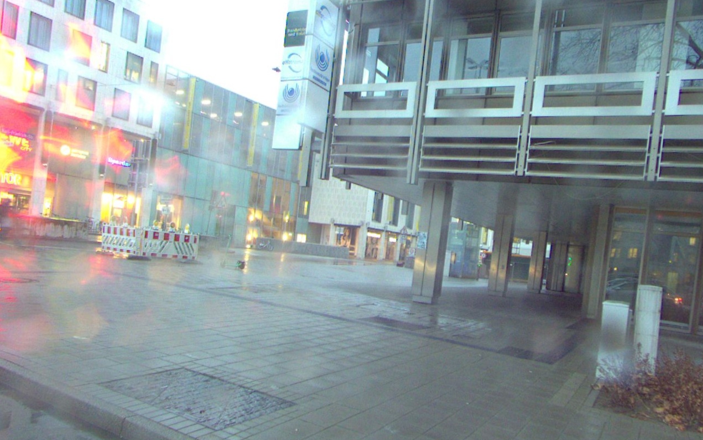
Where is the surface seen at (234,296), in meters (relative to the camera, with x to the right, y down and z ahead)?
(-2.48, 1.57, 11.61)

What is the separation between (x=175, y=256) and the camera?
2006cm

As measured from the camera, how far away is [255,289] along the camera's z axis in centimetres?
1331

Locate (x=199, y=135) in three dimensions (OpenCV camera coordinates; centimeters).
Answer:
(-1721, -923, 6325)

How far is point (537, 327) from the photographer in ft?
38.8

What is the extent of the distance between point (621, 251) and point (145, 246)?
56.7 feet

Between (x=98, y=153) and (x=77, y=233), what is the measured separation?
26.1 meters

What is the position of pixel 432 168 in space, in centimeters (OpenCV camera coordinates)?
(190, -114, 1276)

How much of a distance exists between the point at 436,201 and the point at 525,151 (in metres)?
3.00

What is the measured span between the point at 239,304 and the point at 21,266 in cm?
628

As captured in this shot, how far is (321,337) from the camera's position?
787 centimetres

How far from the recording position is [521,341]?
9.78 metres

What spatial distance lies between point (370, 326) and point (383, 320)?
88cm

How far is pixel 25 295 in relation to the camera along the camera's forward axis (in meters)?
9.23

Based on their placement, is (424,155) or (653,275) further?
(653,275)

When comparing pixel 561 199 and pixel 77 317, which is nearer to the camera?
pixel 77 317

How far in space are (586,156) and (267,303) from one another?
7586 mm

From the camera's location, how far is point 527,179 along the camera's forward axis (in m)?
12.7

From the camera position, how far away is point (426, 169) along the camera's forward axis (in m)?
12.8

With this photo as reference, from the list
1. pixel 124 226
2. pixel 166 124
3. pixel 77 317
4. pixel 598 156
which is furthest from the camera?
pixel 166 124

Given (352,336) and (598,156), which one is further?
(598,156)

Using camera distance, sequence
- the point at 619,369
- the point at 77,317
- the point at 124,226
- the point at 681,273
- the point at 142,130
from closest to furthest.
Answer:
the point at 619,369 → the point at 77,317 → the point at 681,273 → the point at 124,226 → the point at 142,130

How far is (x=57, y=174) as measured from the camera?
50.0 meters
